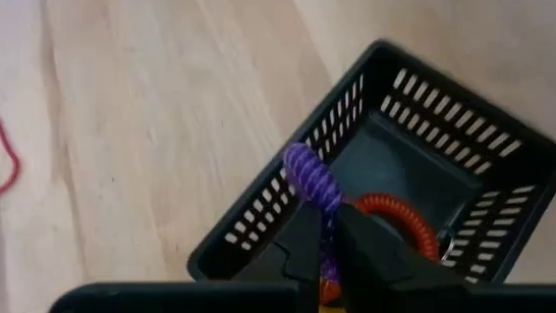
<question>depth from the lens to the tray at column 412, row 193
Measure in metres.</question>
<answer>0.20 m</answer>
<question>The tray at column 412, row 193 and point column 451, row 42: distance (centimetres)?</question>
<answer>12 cm</answer>
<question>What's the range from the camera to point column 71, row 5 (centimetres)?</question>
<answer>27 cm</answer>
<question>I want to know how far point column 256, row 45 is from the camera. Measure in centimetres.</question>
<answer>25 cm</answer>
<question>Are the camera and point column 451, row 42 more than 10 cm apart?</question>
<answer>Yes</answer>
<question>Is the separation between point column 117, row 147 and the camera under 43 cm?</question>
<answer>Yes</answer>
